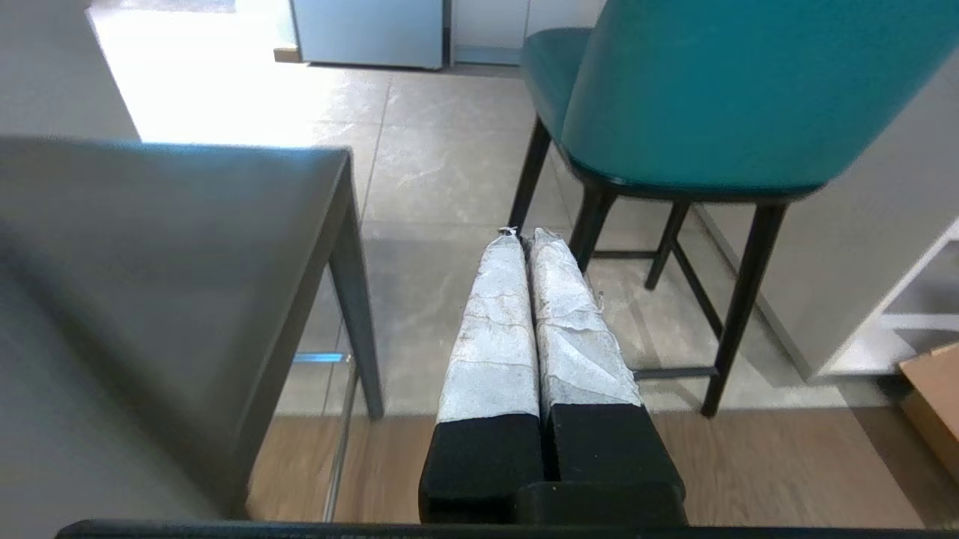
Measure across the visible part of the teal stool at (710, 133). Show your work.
Physical size ≈ 45.2 cm
Edges: (551, 30), (805, 195)
Size in pixels = sqrt((805 - 551)^2 + (195 - 30)^2) = 303 px
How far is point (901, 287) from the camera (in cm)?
80.2
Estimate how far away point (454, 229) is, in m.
1.395
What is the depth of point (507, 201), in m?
1.517
